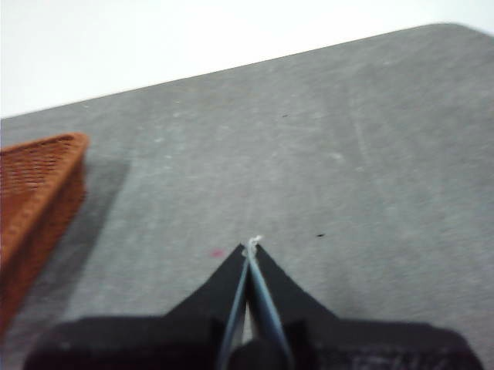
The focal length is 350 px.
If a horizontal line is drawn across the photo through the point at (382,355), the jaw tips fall above it.
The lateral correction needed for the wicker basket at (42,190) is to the left.
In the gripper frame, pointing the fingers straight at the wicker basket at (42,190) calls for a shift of 18.5 cm left and 4.5 cm down.
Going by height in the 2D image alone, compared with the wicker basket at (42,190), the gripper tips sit lower.
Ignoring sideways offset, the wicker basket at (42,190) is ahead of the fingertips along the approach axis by 17.0 cm.
